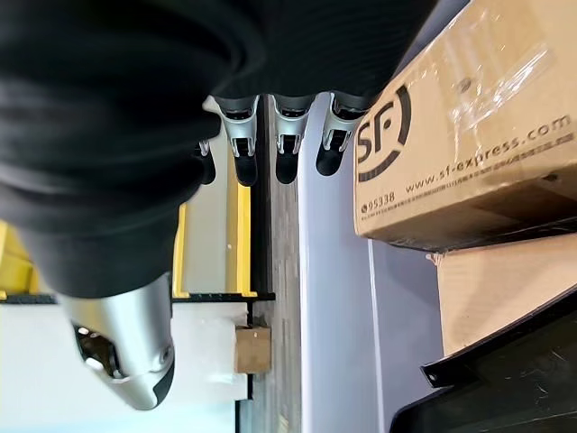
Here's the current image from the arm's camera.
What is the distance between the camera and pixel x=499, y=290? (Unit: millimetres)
It's 218 millimetres away.
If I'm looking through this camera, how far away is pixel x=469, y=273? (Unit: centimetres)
It's about 23.9 centimetres away.
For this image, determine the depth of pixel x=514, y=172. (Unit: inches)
It's about 6.8 inches away.
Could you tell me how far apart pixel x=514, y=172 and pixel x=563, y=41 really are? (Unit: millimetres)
Roughly 73 millimetres in a straight line.
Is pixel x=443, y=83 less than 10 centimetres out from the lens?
No.
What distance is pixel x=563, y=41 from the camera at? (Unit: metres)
Roughly 0.152 metres.
